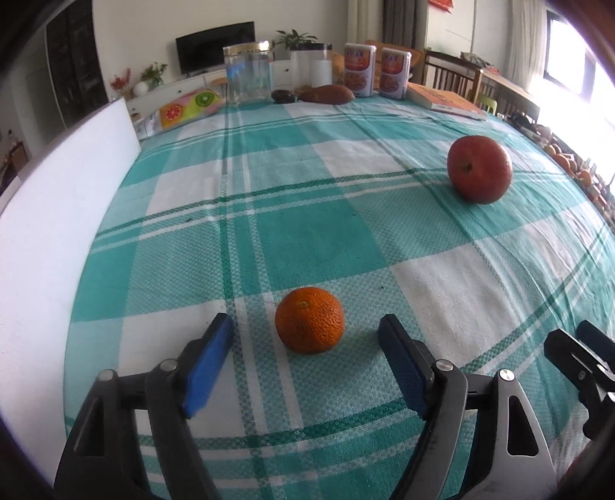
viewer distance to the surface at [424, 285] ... 5.2 in
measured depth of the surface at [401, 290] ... 5.2 in
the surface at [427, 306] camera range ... 4.9 in
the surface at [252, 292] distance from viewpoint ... 5.3 in
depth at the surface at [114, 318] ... 4.7 in
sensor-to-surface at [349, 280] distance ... 5.4 in
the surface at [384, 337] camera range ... 4.1 in
